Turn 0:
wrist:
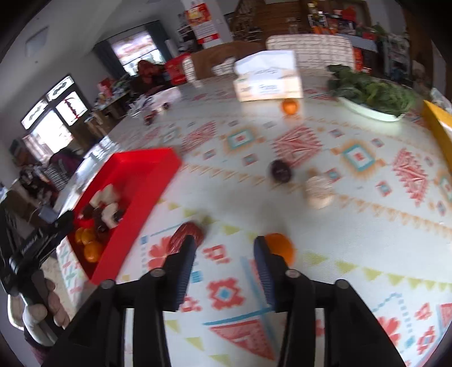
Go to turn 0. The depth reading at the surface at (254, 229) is 172 mm.
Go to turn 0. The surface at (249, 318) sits 121 mm from the camera.
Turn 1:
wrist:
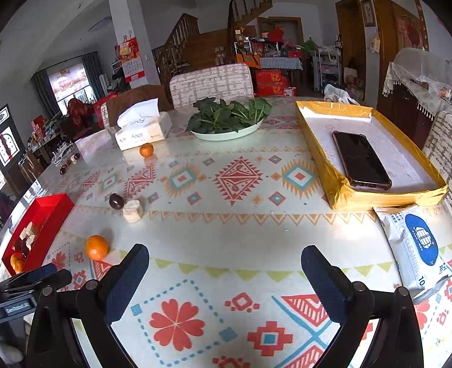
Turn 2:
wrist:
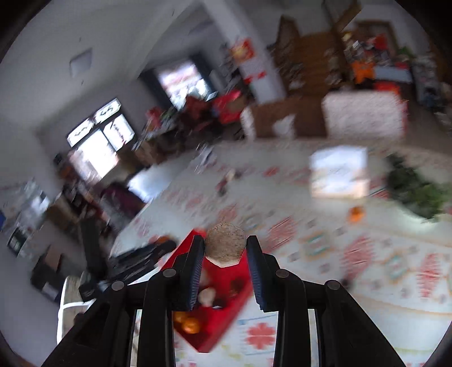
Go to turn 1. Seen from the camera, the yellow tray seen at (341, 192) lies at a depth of 170 mm.
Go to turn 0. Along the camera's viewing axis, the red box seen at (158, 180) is 241 mm out.
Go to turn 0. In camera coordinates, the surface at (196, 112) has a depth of 402 mm.
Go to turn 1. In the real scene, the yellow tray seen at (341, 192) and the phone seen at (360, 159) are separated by 126 mm, point to point.
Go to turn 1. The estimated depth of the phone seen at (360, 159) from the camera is 237 mm.
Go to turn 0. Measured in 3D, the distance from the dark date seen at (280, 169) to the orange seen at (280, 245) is 86 mm.
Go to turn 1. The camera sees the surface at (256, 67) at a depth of 2175 mm.
